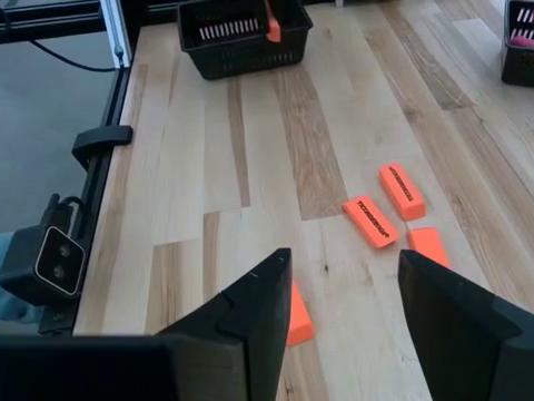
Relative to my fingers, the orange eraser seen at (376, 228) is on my right.
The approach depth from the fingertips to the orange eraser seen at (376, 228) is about 0.179 m.
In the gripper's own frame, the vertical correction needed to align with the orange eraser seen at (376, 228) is 0.070 m down.
